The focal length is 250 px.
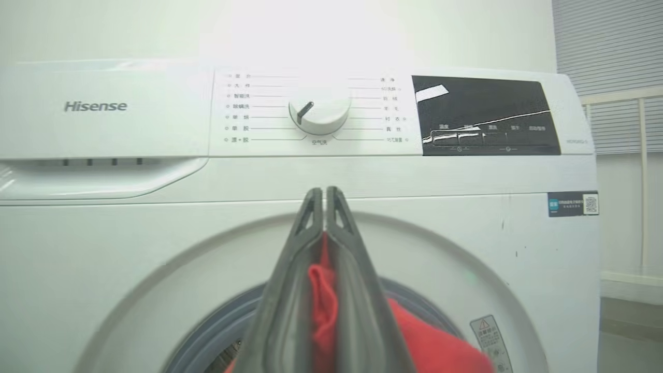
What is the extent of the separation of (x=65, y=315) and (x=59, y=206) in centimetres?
9.5

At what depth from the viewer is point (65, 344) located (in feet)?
0.680

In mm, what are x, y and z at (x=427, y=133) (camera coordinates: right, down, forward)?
(95, -45, 248)

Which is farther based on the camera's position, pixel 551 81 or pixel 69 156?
pixel 551 81

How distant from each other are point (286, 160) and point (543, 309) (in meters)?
0.300

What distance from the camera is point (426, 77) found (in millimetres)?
259

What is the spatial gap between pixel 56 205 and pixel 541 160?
0.460m

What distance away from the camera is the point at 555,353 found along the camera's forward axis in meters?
0.255

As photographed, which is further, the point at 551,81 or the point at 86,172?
the point at 551,81

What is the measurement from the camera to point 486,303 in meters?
0.265

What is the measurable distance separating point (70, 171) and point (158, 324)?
160 mm

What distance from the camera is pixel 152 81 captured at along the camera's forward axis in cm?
23.1

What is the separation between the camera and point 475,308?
0.866 ft

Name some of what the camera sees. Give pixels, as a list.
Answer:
- washing machine (362, 227)

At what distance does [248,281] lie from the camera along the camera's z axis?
0.791 ft

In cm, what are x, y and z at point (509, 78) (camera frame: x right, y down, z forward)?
(19.7, -11.1, 27.2)

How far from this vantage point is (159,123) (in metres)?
0.224
